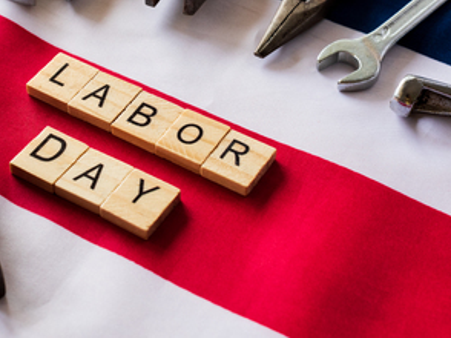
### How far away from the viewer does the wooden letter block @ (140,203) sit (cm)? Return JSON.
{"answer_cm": 33.7}

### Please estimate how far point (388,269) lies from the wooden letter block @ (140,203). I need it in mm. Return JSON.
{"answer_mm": 86}

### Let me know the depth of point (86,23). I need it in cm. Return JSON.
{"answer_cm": 40.4}

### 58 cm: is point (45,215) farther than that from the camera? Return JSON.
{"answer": false}

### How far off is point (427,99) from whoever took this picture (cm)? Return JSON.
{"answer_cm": 37.2}

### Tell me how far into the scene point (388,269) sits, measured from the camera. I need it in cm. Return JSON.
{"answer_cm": 33.4}

